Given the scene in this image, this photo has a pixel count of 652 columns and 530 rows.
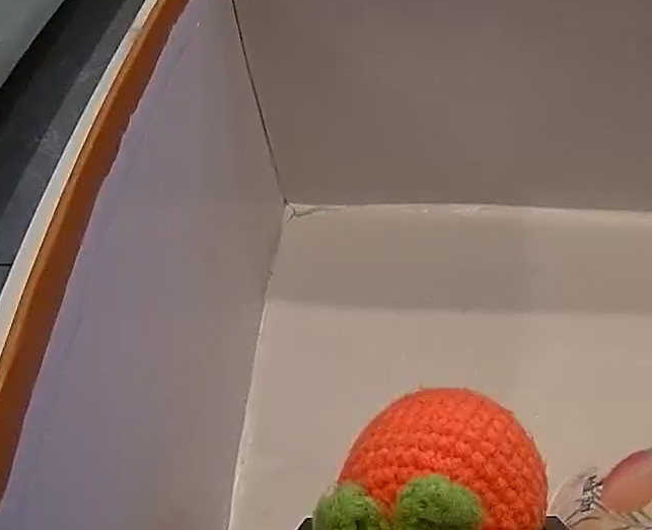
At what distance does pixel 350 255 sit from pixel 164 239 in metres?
0.097

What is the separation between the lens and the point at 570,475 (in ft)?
0.633

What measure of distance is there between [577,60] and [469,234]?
0.232 feet

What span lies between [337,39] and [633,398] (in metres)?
0.131

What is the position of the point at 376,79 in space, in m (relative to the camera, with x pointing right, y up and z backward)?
(0.013, 0.053, -0.211)

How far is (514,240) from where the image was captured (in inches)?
9.43

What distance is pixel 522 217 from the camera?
0.244 metres

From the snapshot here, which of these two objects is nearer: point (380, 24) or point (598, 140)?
point (380, 24)

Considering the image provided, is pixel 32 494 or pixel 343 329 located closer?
pixel 32 494

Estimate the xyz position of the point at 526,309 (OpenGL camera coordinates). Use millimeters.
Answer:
(61, -13, -225)

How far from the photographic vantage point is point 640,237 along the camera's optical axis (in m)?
0.234

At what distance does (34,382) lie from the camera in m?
0.108

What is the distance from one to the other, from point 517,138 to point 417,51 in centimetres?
4.3

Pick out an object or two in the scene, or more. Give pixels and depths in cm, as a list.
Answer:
- crocheted fruit toy [444,512]: 11.7 cm

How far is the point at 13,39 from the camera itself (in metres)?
0.828

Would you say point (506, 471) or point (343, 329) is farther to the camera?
point (343, 329)

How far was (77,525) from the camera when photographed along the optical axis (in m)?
0.117

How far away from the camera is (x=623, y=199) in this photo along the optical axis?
0.234m
